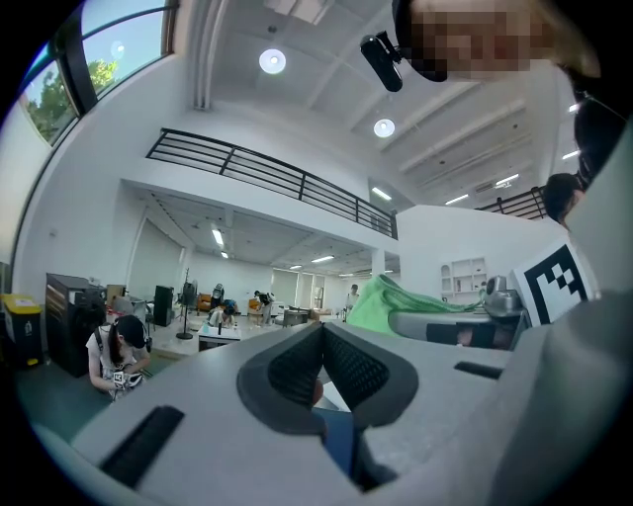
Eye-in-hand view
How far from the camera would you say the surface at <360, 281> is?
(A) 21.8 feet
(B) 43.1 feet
(A)
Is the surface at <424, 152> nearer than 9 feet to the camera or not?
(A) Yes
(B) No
(B)
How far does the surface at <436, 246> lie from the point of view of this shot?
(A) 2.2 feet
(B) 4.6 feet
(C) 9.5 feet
(C)
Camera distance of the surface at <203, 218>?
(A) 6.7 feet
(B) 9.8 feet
(B)
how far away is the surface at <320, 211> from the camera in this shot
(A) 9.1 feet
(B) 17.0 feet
(A)
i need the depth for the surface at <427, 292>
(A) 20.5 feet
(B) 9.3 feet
(B)
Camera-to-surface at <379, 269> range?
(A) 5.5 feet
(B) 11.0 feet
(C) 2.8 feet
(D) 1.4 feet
(B)
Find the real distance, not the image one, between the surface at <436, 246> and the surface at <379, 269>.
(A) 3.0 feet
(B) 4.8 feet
(B)
